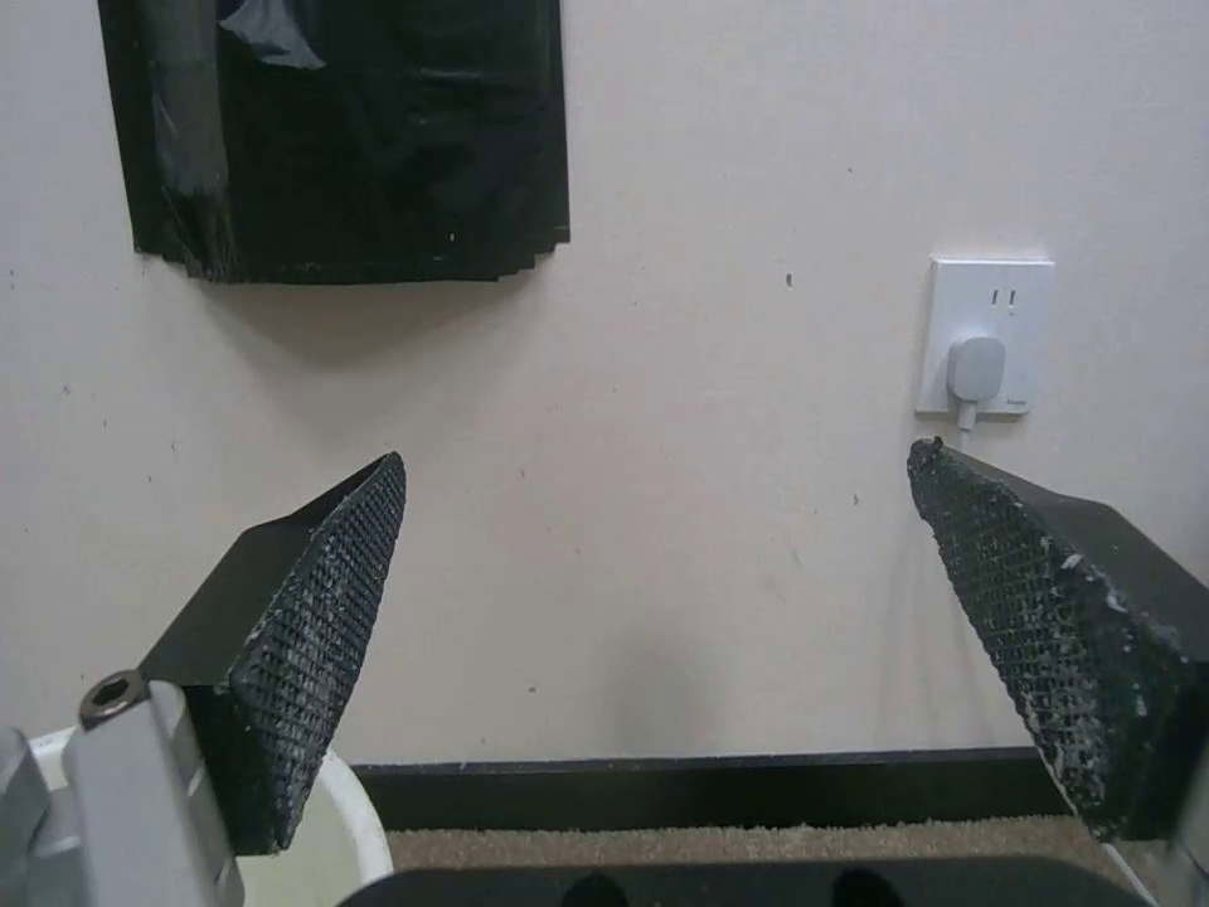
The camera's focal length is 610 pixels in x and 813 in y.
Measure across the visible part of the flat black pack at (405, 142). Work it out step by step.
Physical size ≈ 31.9 cm
Edges: (117, 142), (566, 142)
Size in the image = 566 - 117 = 449 px
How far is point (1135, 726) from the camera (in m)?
0.072
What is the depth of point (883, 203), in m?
0.441
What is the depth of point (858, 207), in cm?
44.2
